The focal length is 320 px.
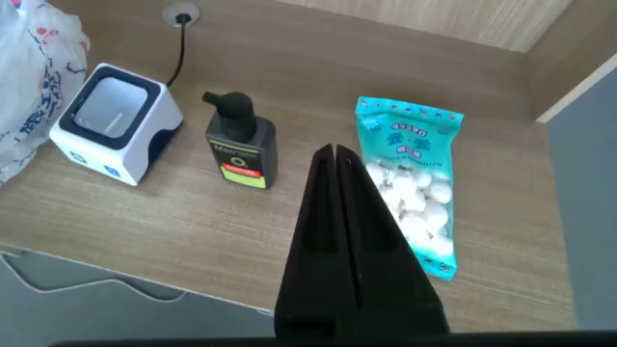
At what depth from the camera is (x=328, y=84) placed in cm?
51.3

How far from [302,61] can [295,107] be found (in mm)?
102

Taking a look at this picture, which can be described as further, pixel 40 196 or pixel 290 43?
pixel 290 43

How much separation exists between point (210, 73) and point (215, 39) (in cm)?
8.2

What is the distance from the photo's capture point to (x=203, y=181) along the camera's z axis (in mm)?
409

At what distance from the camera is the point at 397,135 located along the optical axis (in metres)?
0.438

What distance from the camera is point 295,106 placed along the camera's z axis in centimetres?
48.5

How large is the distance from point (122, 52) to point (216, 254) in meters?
0.377

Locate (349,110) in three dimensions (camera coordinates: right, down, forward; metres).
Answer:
(0.066, -0.100, 0.491)

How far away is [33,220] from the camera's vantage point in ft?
1.191

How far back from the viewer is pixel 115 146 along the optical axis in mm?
345

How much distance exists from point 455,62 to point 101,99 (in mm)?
558

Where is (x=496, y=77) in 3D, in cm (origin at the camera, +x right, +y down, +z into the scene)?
(33.4, -17.1, 54.9)

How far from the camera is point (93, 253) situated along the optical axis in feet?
1.160

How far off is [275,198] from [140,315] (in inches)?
31.40

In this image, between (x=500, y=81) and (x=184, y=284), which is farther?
(x=500, y=81)

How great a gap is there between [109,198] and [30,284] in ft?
2.847

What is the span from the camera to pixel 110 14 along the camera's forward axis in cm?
54.8

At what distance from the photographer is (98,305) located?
36.82 inches

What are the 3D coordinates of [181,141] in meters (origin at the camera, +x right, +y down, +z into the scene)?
(-0.173, -0.046, 0.433)
